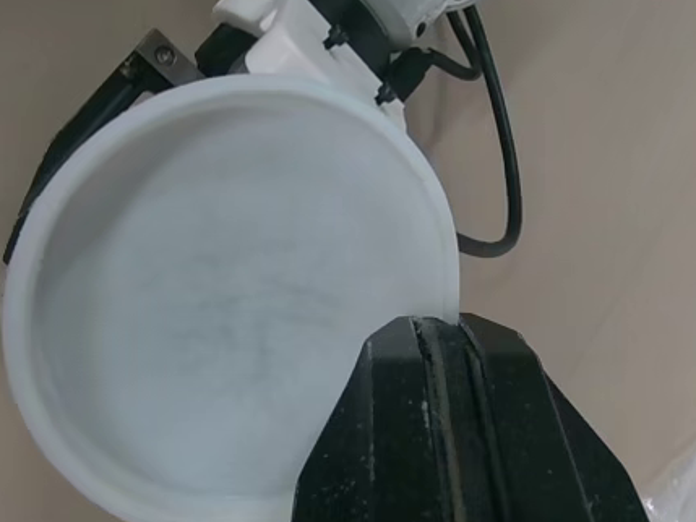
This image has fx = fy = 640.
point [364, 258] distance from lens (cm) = 10
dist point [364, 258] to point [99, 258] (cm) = 4
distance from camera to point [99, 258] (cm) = 9
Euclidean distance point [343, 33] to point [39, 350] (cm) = 16
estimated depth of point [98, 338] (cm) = 9
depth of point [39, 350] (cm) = 8
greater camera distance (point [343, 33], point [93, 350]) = point [343, 33]
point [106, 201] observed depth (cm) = 9
